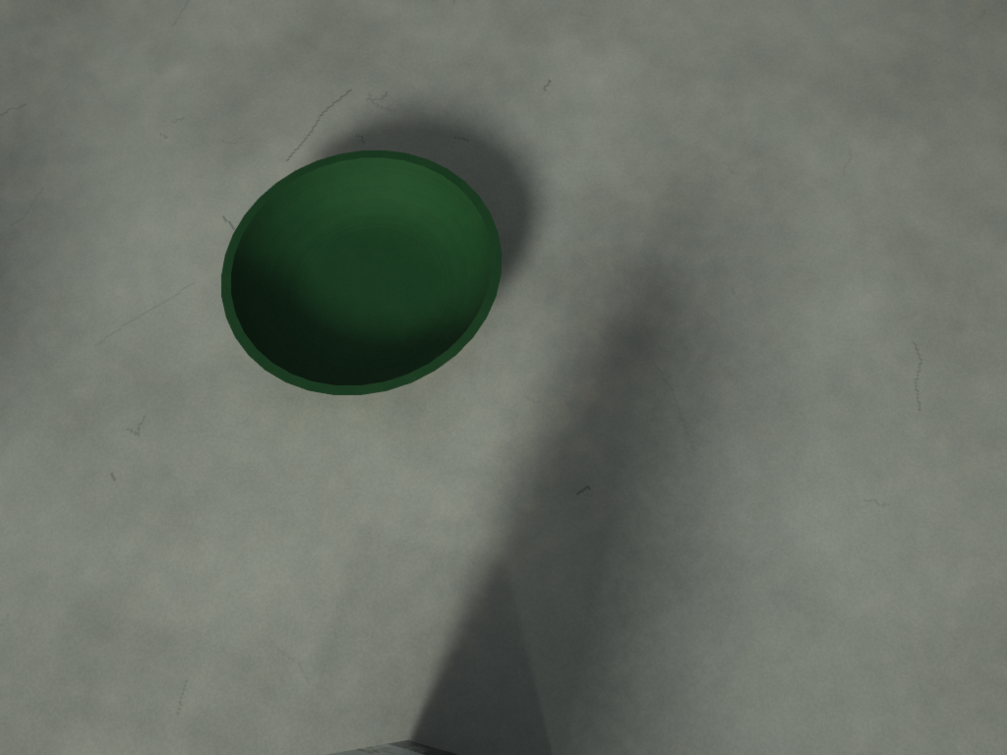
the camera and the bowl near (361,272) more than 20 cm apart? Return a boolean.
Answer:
True
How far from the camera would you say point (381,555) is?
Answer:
Roughly 22.8 cm
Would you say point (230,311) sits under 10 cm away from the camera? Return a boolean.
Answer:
False
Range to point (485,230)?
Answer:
Roughly 24.7 cm
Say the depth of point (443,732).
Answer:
Roughly 20.9 cm
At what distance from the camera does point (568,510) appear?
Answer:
Roughly 23.0 cm
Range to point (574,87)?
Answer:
Roughly 29.1 cm
